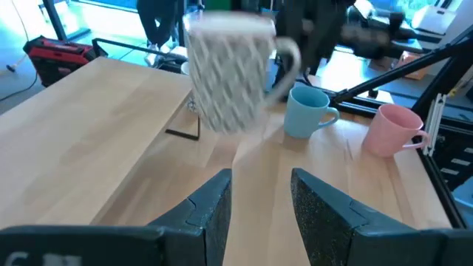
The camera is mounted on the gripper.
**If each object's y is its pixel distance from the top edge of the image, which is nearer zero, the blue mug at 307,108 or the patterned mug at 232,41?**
The patterned mug.

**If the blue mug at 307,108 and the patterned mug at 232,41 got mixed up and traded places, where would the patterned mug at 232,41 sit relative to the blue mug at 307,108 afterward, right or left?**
Right.

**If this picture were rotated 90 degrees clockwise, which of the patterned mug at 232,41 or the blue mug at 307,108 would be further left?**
The blue mug.

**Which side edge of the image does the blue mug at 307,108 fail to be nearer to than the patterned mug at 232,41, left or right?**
Left.

